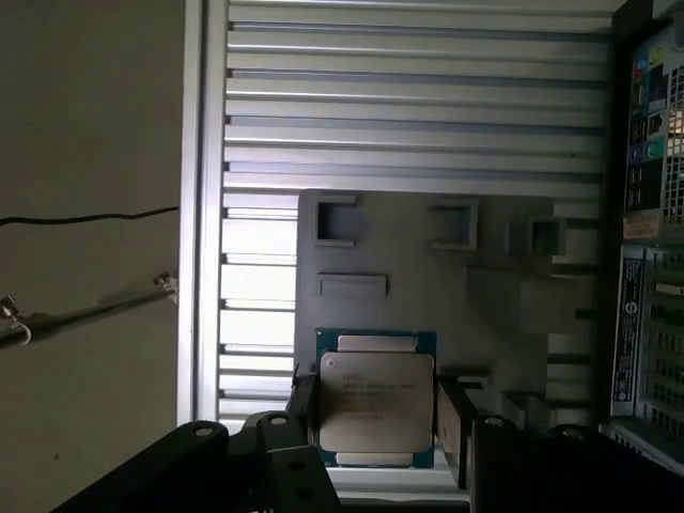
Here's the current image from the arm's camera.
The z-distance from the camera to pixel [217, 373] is 37.0cm.
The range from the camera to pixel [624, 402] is 34.8cm.
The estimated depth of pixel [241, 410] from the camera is 37.1cm.
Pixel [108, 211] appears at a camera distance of 119.1cm.
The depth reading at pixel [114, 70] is 118.0cm.
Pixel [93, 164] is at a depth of 118.7cm.
